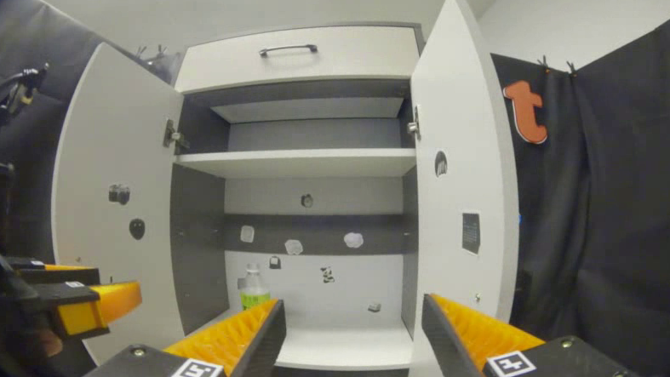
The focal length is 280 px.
Question: how much further is point 322,260 than point 117,191 from the cam
Measure in inches. Answer in a sentence.
Answer: Compared with point 117,191, point 322,260 is farther from the lens by 15.6 inches.

Question: I want the depth gap: how far behind point 312,159 is point 515,301, in inches? Answer in a sentence.
Answer: How much farther point 515,301 is than point 312,159 from the camera: 10.1 inches.

Question: I want to know how far point 214,73 is from the camera. Measure in inches. Answer in a sentence.
Answer: The estimated depth of point 214,73 from the camera is 18.8 inches.

Question: Depth estimate for point 235,114, please. Measure in inches. Answer in a sentence.
Answer: The camera is separated from point 235,114 by 26.2 inches.

Question: Depth to point 246,245, please. Measure in inches. Answer in a sentence.
Answer: Relative to the camera, point 246,245 sits at a depth of 28.7 inches.

Question: What's the distance between point 312,159 and point 214,73, in inches? Answer in a sentence.
Answer: Point 312,159 and point 214,73 are 11.6 inches apart.

